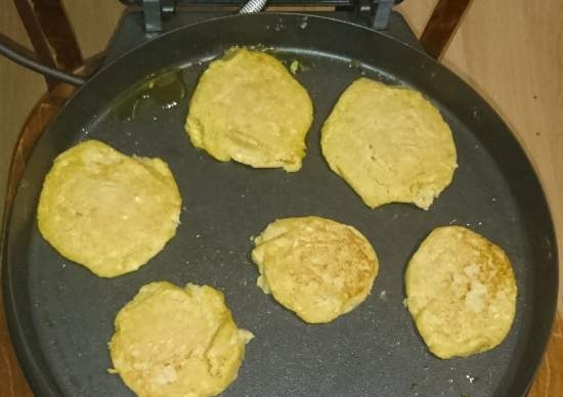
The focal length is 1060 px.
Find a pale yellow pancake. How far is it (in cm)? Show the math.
Position in the image: (107, 208)
Opposite edges: (40, 196), (178, 221)
Size in the image = sqrt((178 - 40)^2 + (221 - 196)^2) = 140 px
Real size ≈ 10.2 cm
Distance = focal length * real size / size in the image = 1060 * 10.2 / 140 = 77.2 cm
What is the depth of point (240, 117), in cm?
80.0
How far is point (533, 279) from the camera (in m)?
0.795
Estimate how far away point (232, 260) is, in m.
0.769
